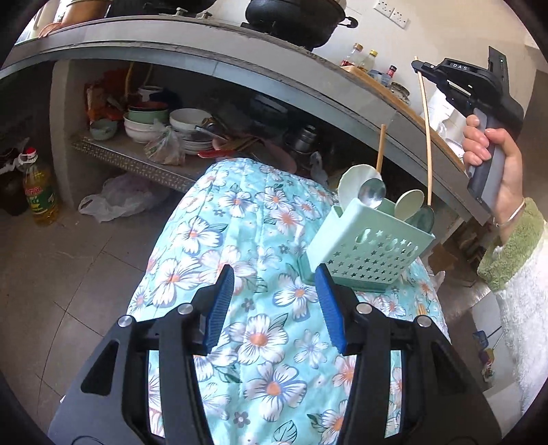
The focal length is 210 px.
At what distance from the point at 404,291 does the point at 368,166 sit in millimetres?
274

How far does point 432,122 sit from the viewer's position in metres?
0.60

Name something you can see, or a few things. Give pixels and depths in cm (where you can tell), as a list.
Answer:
- flowered tablecloth (239, 239): 28.9 cm
- metal spoon (373, 195): 26.9 cm
- long wooden chopstick (427, 136)
- mint green utensil holder (370, 248): 26.3 cm

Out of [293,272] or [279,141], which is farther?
[279,141]

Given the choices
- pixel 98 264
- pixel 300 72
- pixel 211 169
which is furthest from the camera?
pixel 98 264

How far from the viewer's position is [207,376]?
149mm

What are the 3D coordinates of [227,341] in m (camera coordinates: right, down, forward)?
(-0.049, 0.128, 0.187)

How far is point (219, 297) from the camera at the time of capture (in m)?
0.09

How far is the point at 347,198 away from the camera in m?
0.29

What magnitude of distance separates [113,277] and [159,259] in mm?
562

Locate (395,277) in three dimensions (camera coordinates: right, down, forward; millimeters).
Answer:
(217, 108, 324)

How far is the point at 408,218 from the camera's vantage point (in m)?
0.30

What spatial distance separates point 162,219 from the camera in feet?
2.78

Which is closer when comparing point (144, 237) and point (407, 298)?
point (407, 298)

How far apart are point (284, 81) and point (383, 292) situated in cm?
42.8

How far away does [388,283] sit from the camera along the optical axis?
13.22 inches

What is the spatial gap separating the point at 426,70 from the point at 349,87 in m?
0.17

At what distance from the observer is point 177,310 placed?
7.2cm
